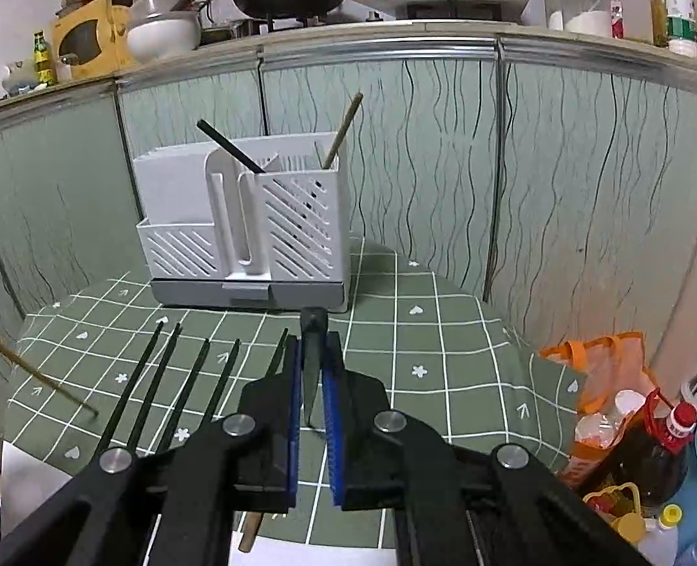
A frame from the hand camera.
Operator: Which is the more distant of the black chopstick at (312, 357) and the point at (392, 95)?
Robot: The point at (392, 95), I'd say.
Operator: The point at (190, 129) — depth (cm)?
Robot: Looks like 79.4 cm.
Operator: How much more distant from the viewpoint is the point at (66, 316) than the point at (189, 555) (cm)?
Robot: The point at (66, 316) sits 38.2 cm further back.
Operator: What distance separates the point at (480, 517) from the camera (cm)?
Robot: The depth is 6.9 cm.
